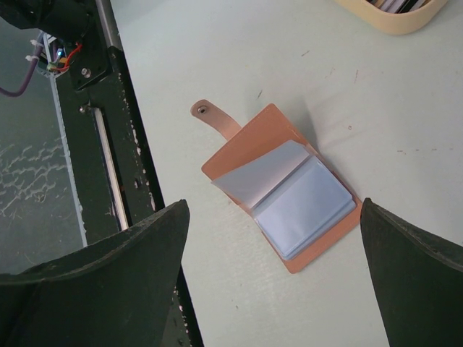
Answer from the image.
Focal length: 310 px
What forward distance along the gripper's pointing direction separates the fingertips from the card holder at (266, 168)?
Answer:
5in.
